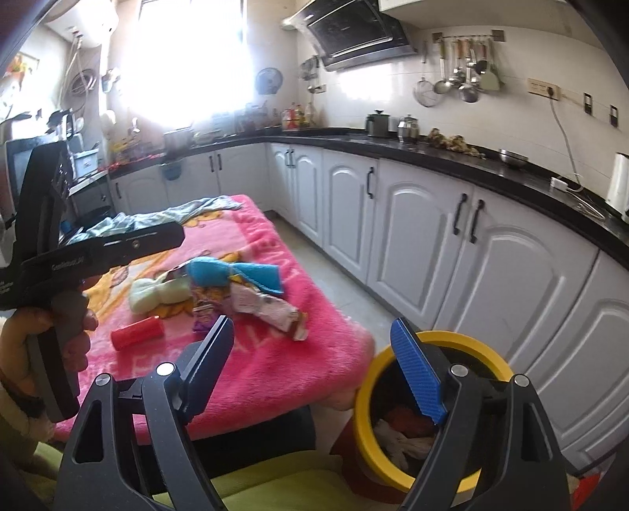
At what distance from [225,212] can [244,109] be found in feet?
5.932

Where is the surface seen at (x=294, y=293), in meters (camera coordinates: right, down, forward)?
(-0.028, 0.054, 0.379)

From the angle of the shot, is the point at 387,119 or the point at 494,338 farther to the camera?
the point at 387,119

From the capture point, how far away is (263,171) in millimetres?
1824

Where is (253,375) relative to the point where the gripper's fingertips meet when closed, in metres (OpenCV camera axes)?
(-0.070, 0.100, 0.123)

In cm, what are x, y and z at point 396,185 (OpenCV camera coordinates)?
(29.4, -25.6, 78.0)

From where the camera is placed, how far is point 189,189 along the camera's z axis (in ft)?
5.196

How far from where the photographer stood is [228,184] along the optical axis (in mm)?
1737

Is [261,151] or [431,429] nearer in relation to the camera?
[431,429]

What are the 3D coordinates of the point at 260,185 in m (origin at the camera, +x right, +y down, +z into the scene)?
(-0.426, -0.594, 1.866)

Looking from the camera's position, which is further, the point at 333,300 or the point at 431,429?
the point at 333,300

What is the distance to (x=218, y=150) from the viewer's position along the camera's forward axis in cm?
158.4

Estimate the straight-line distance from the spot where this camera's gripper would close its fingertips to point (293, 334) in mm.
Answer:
185

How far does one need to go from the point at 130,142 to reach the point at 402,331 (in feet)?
7.670

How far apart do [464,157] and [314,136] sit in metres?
0.768

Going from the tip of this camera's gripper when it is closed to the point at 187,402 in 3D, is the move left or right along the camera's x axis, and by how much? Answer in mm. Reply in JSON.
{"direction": "left", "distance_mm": 46}

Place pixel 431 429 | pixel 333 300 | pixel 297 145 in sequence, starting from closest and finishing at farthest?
pixel 431 429 → pixel 333 300 → pixel 297 145

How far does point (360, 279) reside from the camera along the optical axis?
1.164 metres

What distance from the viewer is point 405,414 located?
0.395 meters

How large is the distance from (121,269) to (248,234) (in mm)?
343

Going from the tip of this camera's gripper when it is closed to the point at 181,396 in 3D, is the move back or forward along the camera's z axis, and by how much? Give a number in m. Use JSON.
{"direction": "back", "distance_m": 0.062}

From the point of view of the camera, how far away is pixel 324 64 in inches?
57.84

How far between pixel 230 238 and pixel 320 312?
32.8 cm

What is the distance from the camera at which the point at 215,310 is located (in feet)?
1.068

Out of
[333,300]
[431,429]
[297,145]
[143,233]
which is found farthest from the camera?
[297,145]

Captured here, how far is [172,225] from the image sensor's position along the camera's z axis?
146mm

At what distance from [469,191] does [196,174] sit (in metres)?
1.711
